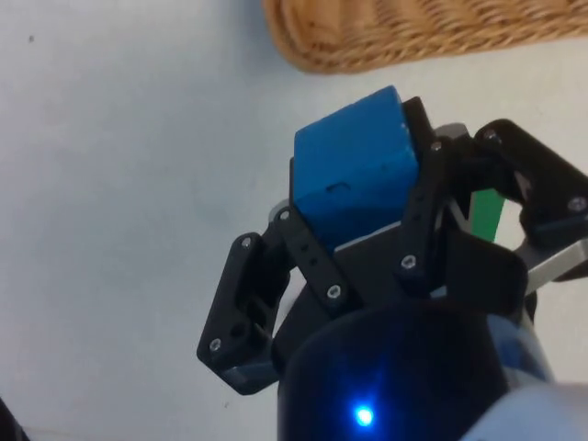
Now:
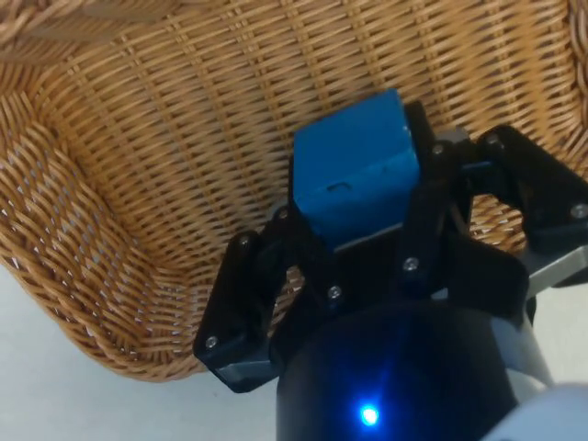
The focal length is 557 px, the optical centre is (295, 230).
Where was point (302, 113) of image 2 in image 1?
out of view
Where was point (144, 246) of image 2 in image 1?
out of view
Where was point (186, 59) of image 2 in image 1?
out of view
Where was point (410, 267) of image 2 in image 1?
moved
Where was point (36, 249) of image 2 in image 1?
out of view
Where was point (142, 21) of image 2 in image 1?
out of view
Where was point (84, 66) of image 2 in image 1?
out of view
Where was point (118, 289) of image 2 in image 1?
out of view
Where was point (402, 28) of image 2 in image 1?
out of view
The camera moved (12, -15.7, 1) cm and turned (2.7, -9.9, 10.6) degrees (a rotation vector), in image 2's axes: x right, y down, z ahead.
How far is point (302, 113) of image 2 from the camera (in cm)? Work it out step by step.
Same point in image 1: out of view, so can't triangulate
Estimated depth ≈ 26.7 cm
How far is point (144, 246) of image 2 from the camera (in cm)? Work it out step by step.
Same point in image 1: out of view, so can't triangulate
Estimated depth ≈ 31.0 cm
